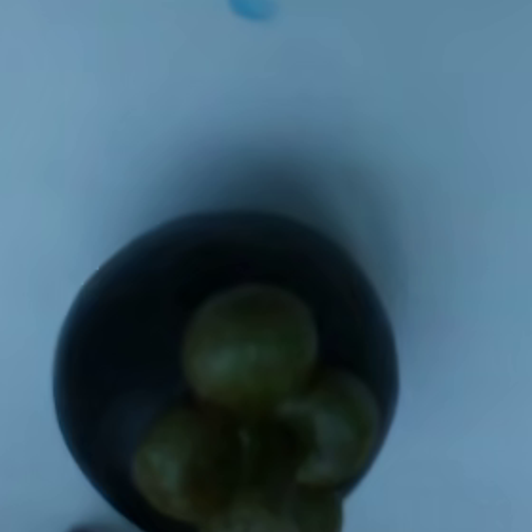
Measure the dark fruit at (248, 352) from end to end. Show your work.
Actual size: about 2.2 cm
Edge pixels: (227, 408), (274, 287)
Size in the image = sqrt((274 - 227)^2 + (408 - 287)^2) = 130 px
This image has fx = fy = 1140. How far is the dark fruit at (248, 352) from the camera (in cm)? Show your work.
Distance = focal length * actual size / size in the image = 1140 * 2.2 / 130 = 19.3 cm
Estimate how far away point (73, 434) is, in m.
0.21
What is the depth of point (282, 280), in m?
0.21
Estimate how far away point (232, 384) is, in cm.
19.0
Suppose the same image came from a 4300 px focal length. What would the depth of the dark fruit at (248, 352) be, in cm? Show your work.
Distance = focal length * actual size / size in the image = 4300 * 2.2 / 130 = 72.8 cm
